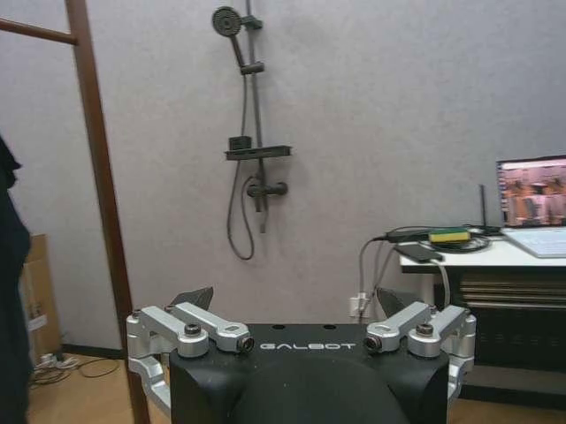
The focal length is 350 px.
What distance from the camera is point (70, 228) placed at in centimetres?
198.6

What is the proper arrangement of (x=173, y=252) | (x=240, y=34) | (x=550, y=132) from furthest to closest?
(x=173, y=252) > (x=240, y=34) > (x=550, y=132)

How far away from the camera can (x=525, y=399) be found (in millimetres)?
1370

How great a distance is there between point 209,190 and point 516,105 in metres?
1.31

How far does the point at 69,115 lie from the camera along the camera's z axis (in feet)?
6.17

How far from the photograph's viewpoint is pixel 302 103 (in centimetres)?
148.3

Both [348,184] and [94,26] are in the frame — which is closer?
[348,184]

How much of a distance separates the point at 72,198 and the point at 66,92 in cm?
58.0

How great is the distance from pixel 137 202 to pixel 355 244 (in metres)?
1.14

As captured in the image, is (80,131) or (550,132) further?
(80,131)

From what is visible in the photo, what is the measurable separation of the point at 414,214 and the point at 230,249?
2.801 feet

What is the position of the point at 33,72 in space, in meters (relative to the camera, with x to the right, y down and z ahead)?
(-1.373, -0.791, 1.919)

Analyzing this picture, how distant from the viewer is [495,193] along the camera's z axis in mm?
1307

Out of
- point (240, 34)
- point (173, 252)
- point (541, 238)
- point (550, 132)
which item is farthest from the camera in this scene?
point (173, 252)

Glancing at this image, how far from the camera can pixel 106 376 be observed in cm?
185.1

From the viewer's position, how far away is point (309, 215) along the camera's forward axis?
5.073ft

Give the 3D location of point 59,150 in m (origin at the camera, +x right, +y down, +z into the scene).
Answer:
(-1.235, -0.359, 1.935)

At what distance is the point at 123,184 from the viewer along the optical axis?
1828 mm

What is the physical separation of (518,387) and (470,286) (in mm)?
743

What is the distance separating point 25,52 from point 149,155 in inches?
38.46

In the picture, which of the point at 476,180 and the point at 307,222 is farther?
the point at 307,222

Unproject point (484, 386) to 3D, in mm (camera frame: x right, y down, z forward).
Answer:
(847, 713, 1418)

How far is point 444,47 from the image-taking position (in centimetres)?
129.1
